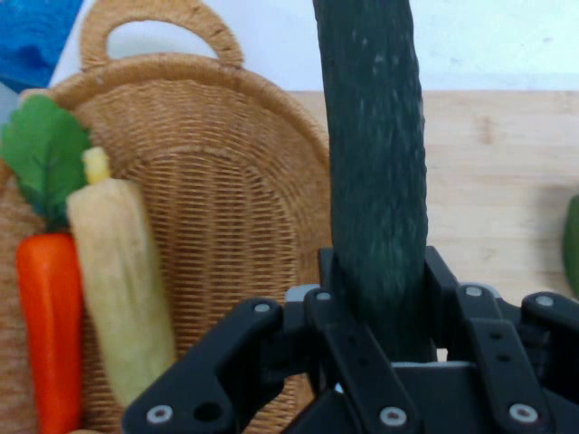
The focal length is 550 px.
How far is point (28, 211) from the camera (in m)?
0.403
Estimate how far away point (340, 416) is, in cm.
10.2
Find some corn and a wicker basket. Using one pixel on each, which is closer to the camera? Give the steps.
Corn: at (125, 298), depth ≈ 36.4 cm
Wicker basket: at (226, 155), depth ≈ 42.9 cm
Depths: 36.4 < 42.9
Answer: corn
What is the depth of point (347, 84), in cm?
15.6
